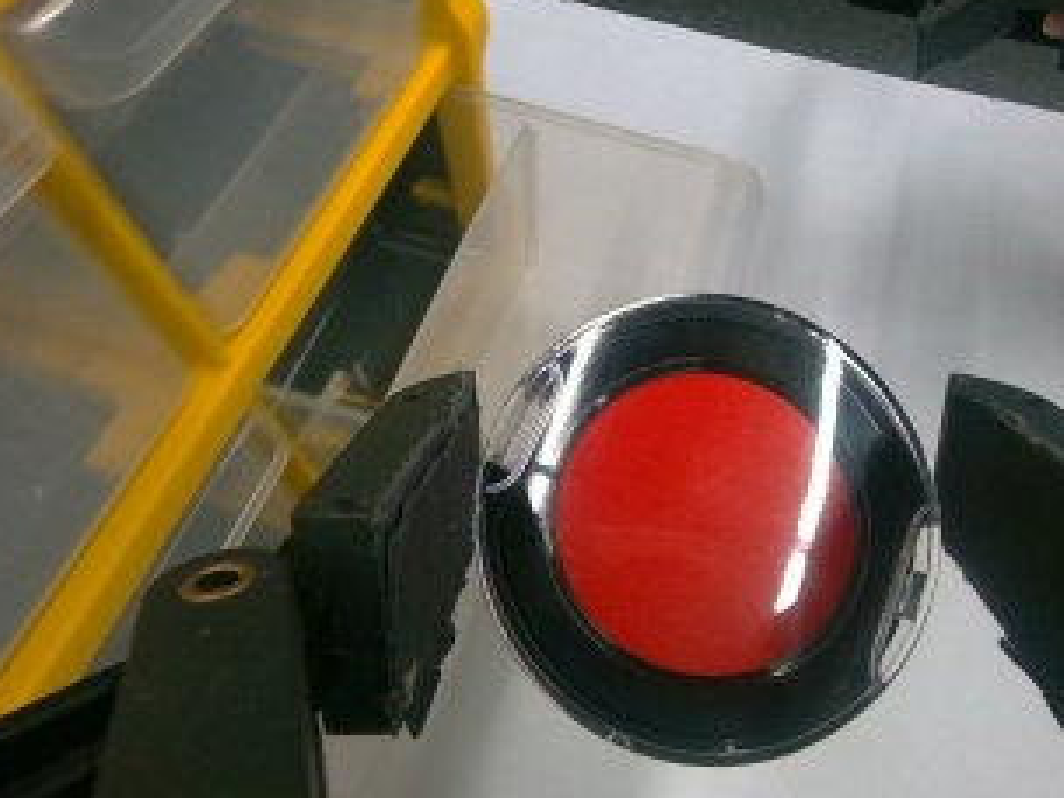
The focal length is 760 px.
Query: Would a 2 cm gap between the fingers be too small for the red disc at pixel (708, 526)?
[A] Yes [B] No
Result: A
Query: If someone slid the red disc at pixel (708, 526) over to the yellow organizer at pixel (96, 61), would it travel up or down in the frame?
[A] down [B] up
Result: B
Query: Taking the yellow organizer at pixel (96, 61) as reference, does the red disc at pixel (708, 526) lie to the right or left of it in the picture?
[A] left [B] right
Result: B
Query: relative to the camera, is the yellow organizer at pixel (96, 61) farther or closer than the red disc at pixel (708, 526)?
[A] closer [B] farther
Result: B
